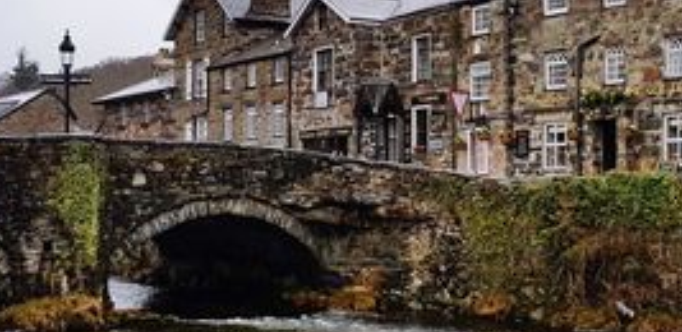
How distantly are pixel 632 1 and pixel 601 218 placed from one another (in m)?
9.31

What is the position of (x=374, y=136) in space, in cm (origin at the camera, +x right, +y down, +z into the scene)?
(112, -98, 4118)

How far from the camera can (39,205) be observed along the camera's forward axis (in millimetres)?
23876

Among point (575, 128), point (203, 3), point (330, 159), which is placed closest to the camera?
point (330, 159)

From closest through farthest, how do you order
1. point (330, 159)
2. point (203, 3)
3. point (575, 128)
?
point (330, 159)
point (575, 128)
point (203, 3)

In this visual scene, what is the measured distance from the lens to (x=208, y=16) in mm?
52289

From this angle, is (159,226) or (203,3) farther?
(203,3)

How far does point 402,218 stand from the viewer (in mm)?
27620

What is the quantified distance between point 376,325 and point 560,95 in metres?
11.6

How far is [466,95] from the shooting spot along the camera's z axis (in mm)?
36310

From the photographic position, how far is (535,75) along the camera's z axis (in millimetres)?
34104

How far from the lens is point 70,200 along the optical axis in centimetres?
2418

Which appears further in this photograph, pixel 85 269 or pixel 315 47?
pixel 315 47

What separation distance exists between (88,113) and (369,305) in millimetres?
55516

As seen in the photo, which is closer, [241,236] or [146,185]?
[146,185]

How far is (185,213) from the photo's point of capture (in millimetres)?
25651

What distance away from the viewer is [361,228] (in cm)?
2787

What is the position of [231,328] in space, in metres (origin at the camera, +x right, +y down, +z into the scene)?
(-2.09, 3.10, 23.66)

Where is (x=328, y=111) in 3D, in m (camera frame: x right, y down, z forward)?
(-0.44, -1.93, 43.53)

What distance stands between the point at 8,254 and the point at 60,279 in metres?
1.08

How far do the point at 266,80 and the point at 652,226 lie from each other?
2632cm

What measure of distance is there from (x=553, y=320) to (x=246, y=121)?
26.7 meters

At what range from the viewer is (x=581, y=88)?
32.5 metres
